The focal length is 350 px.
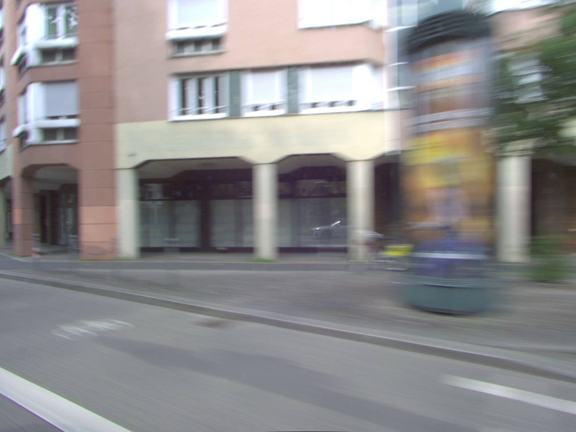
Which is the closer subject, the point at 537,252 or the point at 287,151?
the point at 537,252

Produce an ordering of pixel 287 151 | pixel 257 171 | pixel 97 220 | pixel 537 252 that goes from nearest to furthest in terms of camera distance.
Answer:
pixel 537 252, pixel 287 151, pixel 97 220, pixel 257 171

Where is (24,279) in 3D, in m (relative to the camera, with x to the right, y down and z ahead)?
(-7.16, 1.67, 9.98)

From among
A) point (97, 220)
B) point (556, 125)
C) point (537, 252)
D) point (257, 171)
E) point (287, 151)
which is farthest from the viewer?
point (257, 171)

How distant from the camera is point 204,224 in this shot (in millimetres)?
15150

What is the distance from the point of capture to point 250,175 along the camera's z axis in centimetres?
1475

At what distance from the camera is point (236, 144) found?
1199 centimetres

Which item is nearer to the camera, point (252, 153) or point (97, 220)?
point (252, 153)

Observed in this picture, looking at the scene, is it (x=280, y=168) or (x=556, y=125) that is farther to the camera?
(x=280, y=168)

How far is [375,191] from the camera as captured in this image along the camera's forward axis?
13.5 meters

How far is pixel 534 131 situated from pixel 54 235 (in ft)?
79.0

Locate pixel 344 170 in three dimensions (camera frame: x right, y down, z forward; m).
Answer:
(2.26, -1.74, 14.01)

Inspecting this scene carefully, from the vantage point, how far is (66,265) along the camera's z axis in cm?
1161

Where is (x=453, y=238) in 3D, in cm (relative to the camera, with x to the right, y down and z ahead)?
(249, 33, 520)

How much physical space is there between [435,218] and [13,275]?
11.4 metres

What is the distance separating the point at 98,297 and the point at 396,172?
10457mm

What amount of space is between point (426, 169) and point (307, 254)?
28.3 feet

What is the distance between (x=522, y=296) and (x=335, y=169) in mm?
8778

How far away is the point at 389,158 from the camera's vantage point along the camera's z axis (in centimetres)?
1219

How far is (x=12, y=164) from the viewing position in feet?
54.8

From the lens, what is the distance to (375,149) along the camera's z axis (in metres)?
11.1

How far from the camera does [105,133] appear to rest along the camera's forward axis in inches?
507

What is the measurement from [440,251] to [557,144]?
3.81 m
